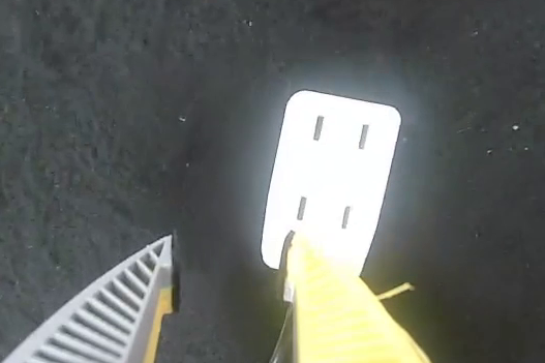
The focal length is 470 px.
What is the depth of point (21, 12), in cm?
14.4
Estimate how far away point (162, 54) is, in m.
0.144
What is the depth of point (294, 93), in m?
0.144
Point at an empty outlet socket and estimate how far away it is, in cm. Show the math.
Position in the image: (331, 186)
Opposite edges: (271, 174), (383, 198)
Size in pixels = √((383 - 271)² + (198 - 174)²) = 115 px
Actual size ≈ 3.4 cm
Distance = focal length · actual size / size in pixels = 470 · 3.4 / 115 = 13.9 cm
